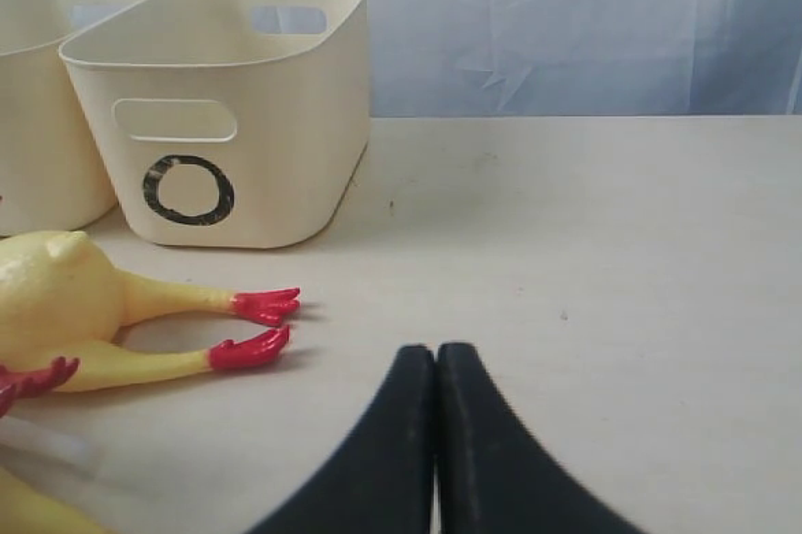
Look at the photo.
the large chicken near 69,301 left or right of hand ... left
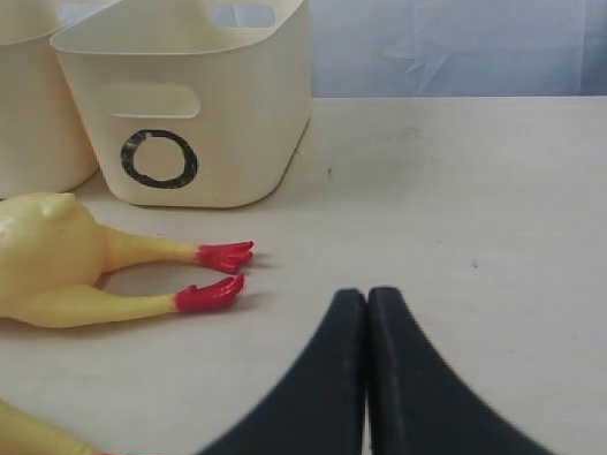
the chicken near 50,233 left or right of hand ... left
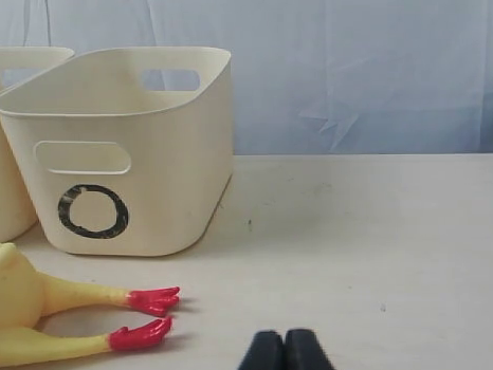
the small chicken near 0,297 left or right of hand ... left
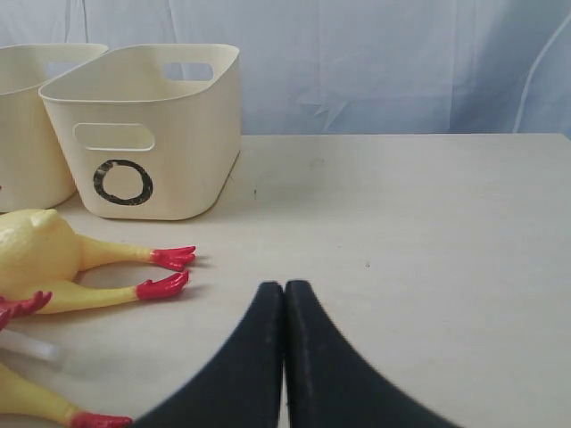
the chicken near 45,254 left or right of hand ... left
